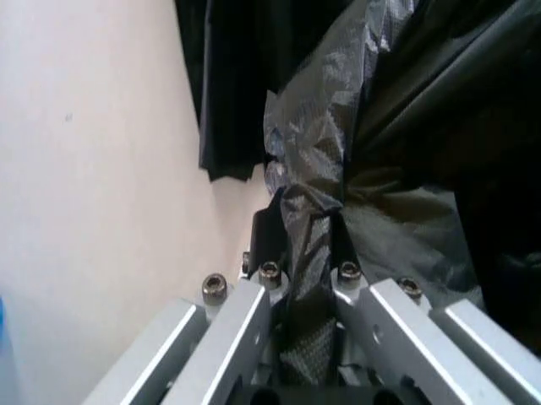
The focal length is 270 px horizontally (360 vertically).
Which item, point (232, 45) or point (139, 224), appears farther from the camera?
point (139, 224)

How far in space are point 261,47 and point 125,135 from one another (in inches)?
7.35

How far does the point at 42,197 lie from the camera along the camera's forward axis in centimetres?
33.4

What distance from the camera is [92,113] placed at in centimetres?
32.9

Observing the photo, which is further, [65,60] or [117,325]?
[117,325]

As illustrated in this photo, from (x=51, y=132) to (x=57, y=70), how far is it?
0.180ft

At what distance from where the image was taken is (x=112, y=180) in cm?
34.7

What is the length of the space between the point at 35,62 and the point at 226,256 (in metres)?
0.286

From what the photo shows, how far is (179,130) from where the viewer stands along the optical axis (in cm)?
35.3

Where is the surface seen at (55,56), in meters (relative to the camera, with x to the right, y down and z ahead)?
(-0.245, -0.126, 0.311)

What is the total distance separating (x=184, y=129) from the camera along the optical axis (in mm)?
354

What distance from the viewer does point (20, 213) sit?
33.2cm

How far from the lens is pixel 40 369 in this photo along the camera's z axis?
37.1 cm

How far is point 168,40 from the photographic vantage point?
1.086 ft

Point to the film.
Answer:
[314,176]

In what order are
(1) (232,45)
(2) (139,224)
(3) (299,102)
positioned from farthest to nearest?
(2) (139,224)
(1) (232,45)
(3) (299,102)

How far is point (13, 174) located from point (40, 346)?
0.176 meters

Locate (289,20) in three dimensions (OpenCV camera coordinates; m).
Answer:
(0.023, -0.156, 0.311)
